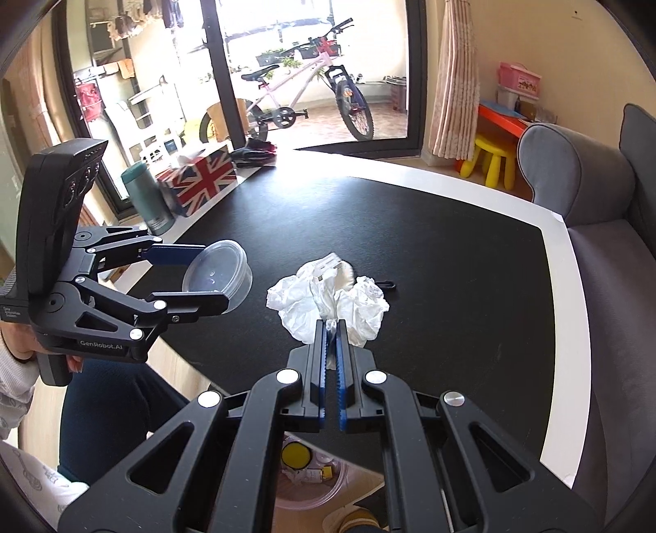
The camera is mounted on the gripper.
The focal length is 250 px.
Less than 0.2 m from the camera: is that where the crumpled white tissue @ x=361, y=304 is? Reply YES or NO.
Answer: YES
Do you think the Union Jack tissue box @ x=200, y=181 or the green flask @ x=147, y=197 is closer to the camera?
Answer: the green flask
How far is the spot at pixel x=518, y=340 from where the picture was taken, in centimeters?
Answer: Maybe 23.1 cm.
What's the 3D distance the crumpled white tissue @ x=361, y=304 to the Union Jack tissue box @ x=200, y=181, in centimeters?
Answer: Roughly 48.2 cm.
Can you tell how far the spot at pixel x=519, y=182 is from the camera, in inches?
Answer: 46.1 in or so.
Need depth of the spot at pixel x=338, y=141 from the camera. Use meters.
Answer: Maybe 1.409 m.
